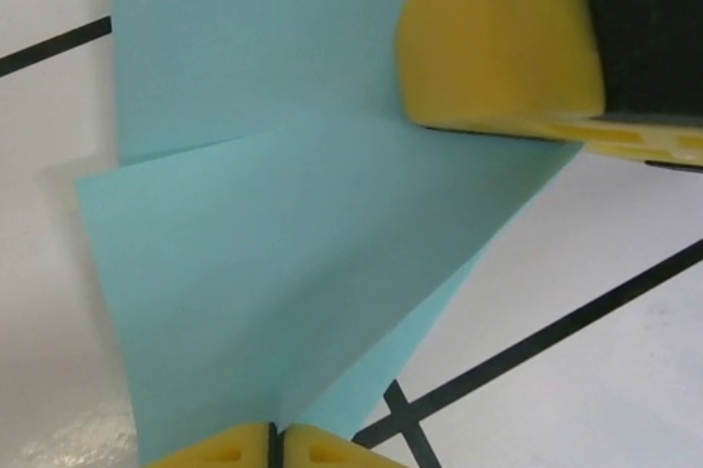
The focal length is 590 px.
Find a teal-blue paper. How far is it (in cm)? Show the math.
Location: (286, 235)
Endpoints: (118, 170), (556, 170)
Size in the image = 556 − 118 = 438 px
Actual size ≈ 9.5 cm
Distance = focal length × actual size ÷ size in the image = 590 × 9.5 ÷ 438 = 12.8 cm
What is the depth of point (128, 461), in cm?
11.0
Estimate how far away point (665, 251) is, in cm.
12.8
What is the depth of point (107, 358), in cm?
11.3
